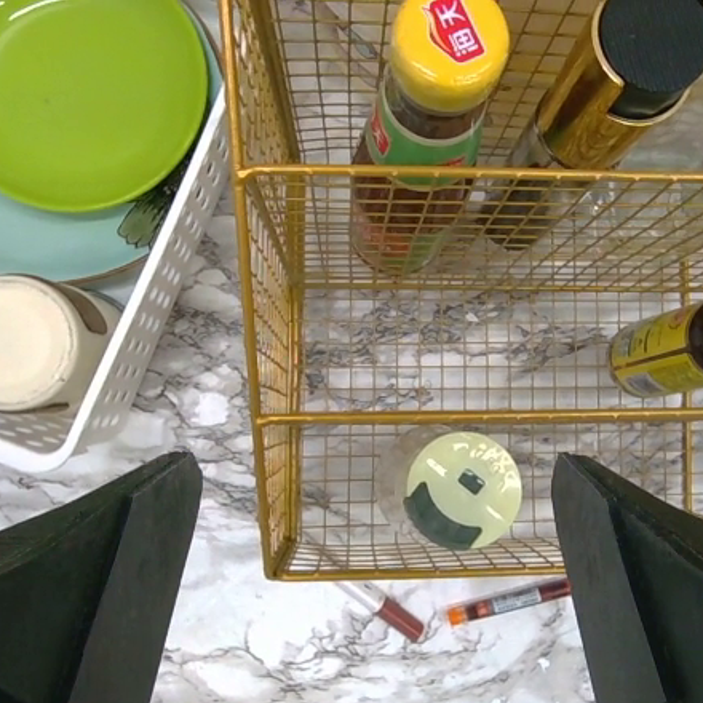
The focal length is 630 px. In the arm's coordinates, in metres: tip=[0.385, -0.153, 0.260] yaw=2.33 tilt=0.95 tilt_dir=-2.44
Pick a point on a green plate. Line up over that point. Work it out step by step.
Green plate: pixel (72, 98)
Going straight down, the gripper lands at: (360, 449)
Offset right in the picture ≈ -0.171 m
Offset up in the picture ≈ 0.206 m
Picture right, in the arm's axes = (cos(yaw), sin(yaw)) = (cos(2.33), sin(2.33)) = (-0.688, 0.725)
Picture up, in the arm's axes = (-sin(yaw), cos(yaw)) = (-0.725, -0.688)
Move = offset right × picture right + offset up × picture up = -0.171 × (-0.688, 0.725) + 0.206 × (-0.725, -0.688) = (-0.032, -0.266) m
New position = tip + move = (0.385, -0.153) + (-0.032, -0.266) = (0.353, -0.419) m
Length of the move = √((-0.032)² + (-0.266)²) = 0.268 m
Lined up to begin with (within 0.02 m)? 0.268 ≥ 0.02, so no
